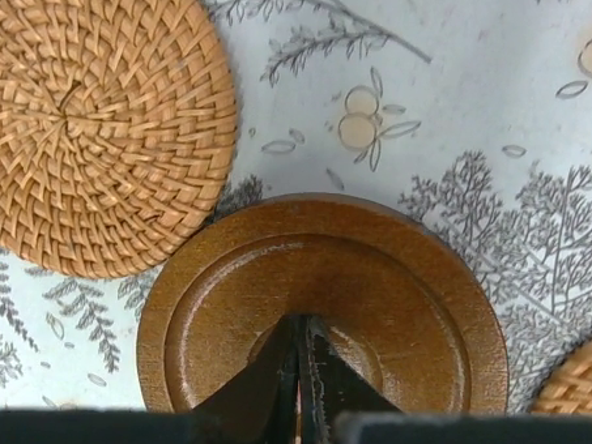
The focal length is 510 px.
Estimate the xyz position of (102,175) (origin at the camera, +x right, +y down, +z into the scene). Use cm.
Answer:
(-5.5, -1.3, 14.8)

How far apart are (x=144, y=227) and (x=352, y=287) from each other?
0.062 m

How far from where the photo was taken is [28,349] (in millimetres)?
174

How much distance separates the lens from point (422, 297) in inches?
5.29

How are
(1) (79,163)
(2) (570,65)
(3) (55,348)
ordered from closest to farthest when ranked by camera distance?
(2) (570,65)
(1) (79,163)
(3) (55,348)

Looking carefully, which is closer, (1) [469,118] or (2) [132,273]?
(1) [469,118]

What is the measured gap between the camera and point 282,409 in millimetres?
77

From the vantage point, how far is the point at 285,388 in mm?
89

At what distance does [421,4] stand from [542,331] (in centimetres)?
9.3

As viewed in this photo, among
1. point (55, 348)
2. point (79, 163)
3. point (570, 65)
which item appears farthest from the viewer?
point (55, 348)

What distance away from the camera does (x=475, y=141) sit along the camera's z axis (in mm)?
134

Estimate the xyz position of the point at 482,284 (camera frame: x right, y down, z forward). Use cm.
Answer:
(5.2, 1.7, 14.1)

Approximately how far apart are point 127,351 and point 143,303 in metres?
0.019

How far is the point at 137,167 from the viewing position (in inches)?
5.71

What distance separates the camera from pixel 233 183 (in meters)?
0.148

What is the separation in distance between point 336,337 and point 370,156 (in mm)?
52

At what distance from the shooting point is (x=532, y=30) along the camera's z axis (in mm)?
126

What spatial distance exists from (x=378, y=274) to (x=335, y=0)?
7.1 centimetres

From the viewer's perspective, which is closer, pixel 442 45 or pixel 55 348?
pixel 442 45

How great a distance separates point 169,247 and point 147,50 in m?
0.053

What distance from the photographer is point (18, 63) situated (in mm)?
145

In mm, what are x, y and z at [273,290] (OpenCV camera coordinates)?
(-6, 20, 144)

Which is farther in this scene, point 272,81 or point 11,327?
point 11,327
